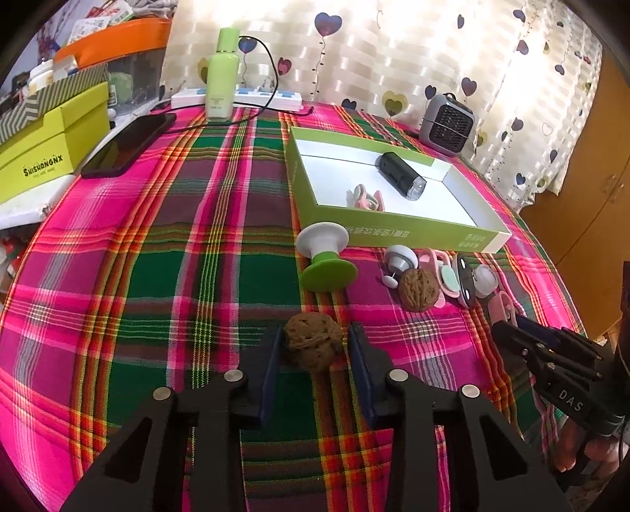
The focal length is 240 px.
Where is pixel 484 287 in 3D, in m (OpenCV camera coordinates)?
(0.150, 0.018, 0.176)

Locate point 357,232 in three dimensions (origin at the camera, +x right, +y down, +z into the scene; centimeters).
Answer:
(3.0, -2.5, 16.8)

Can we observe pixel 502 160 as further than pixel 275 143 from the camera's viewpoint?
Yes

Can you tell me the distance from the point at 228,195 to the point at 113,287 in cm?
11.9

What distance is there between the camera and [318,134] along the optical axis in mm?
244

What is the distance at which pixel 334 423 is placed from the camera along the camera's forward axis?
10.3cm

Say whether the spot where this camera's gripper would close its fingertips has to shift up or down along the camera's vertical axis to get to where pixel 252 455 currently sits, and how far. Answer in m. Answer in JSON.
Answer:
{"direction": "down", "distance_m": 0.052}

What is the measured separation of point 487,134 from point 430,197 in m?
0.63

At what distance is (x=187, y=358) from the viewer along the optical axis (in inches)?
4.16

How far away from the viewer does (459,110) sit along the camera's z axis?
365 millimetres

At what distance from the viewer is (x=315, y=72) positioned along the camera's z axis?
1.433 feet

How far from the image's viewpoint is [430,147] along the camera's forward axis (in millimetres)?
452

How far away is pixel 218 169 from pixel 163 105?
0.34 metres

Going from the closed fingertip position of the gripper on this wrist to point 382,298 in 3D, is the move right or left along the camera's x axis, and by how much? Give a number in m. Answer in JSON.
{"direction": "right", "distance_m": 0.046}

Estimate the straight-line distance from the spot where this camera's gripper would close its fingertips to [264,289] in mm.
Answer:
39

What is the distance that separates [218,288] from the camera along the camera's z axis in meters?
0.14

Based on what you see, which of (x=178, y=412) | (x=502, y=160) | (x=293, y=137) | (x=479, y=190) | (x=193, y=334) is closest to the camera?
(x=178, y=412)

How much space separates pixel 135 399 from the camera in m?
0.08

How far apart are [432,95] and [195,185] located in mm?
657

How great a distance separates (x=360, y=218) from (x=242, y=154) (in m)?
0.16

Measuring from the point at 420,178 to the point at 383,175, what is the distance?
5.3cm

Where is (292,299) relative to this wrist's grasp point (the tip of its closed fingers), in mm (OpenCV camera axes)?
(-13, -16, 13)

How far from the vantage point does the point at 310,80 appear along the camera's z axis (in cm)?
45.5

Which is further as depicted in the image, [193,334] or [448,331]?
[448,331]

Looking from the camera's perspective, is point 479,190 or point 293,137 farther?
point 479,190

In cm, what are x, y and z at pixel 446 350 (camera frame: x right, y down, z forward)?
(9.0, 5.7, 14.2)

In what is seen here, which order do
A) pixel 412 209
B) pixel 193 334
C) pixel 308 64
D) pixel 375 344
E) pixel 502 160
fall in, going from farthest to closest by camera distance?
1. pixel 502 160
2. pixel 308 64
3. pixel 412 209
4. pixel 375 344
5. pixel 193 334
